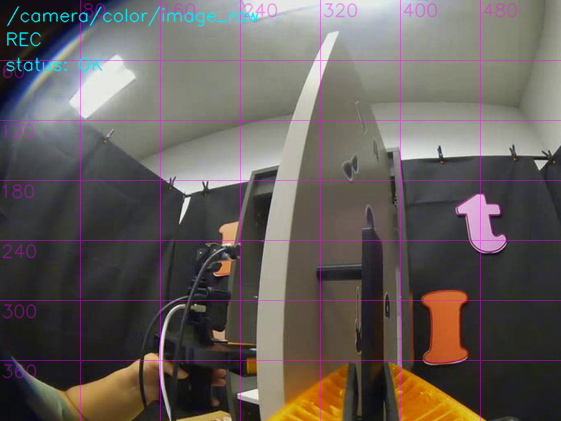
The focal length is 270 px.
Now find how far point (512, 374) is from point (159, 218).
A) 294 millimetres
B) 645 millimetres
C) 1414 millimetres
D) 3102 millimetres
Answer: C
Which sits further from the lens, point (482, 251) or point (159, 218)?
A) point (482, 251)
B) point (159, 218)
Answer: B
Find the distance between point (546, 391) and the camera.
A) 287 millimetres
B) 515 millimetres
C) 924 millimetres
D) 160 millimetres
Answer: A
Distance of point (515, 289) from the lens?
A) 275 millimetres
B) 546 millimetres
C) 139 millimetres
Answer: B
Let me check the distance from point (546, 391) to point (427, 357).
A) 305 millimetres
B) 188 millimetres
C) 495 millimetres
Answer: C
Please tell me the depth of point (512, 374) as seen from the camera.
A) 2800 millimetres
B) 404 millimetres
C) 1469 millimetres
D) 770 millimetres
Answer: B
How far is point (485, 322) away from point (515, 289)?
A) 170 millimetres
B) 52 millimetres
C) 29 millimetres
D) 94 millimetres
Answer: A
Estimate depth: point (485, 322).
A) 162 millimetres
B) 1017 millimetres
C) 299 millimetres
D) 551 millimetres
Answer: D
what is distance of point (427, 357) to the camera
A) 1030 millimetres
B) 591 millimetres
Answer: B
